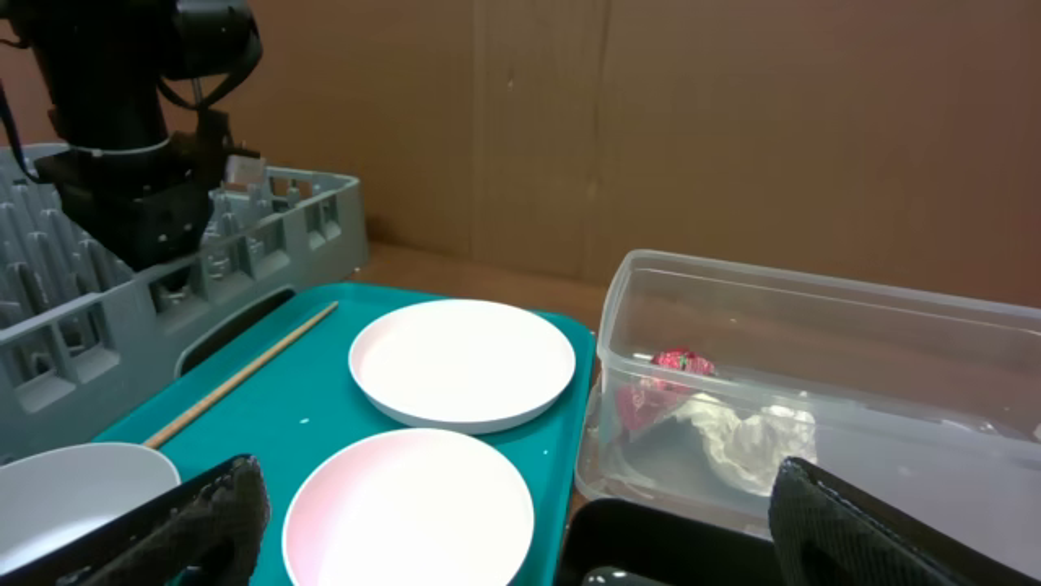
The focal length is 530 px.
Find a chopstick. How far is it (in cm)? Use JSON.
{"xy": [189, 415], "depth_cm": 37.5}
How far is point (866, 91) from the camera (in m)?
0.475
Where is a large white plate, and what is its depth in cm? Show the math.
Position in the image: (461, 363)
Edge pixels: (352, 350), (569, 380)
Size in the image = √((569 − 352)² + (380 − 350)²) = 219 px
Physical size ≈ 18.5 cm
Distance from the camera = focal length × physical size ÷ size in the image = 530 × 18.5 ÷ 219 = 44.8 cm
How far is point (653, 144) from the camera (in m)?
0.558
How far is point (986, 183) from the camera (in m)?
0.470
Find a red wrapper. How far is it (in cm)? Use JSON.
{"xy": [644, 401], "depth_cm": 30.4}
